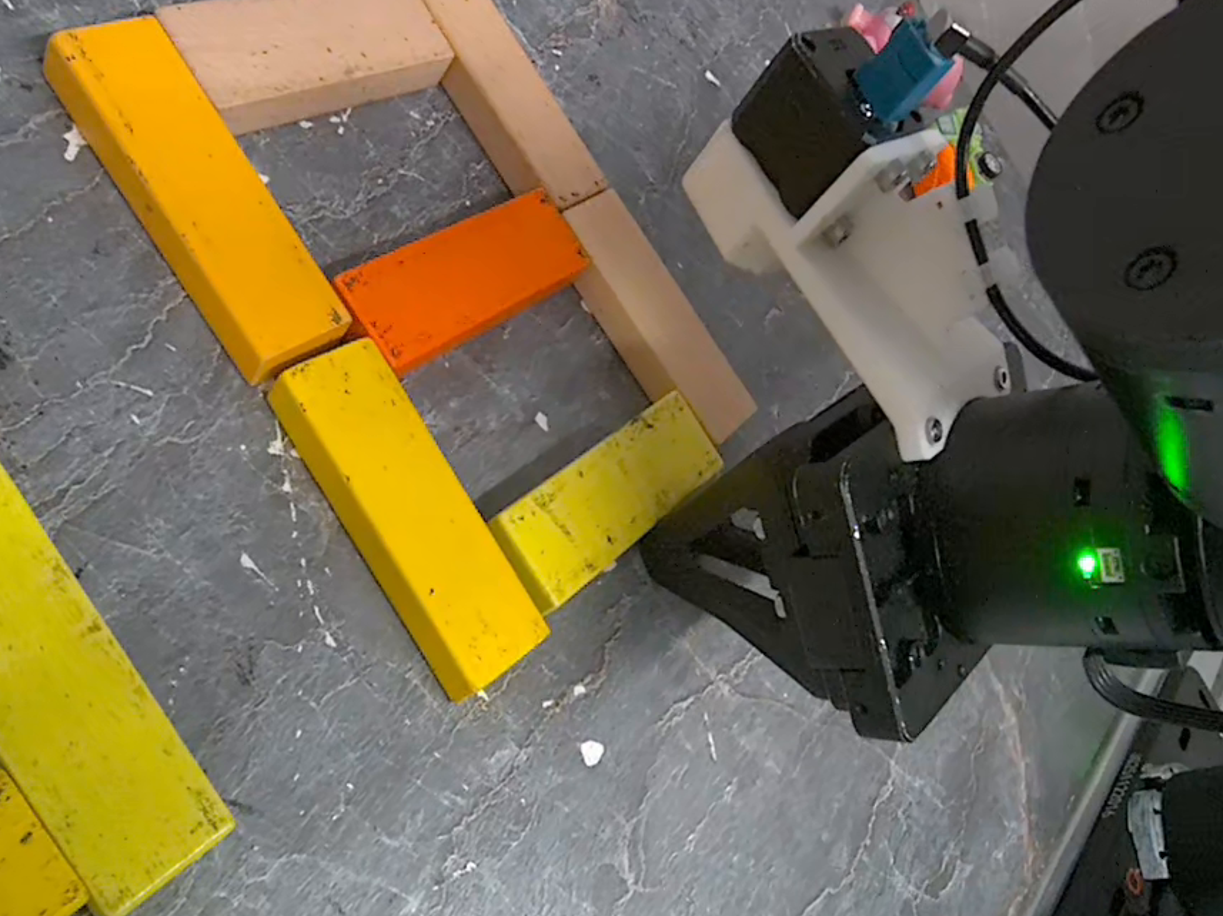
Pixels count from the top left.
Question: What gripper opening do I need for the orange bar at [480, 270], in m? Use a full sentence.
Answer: For the orange bar at [480, 270], the width is 0.031 m.

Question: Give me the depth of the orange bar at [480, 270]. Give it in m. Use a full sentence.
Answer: The estimated depth of the orange bar at [480, 270] from the camera is 0.288 m.

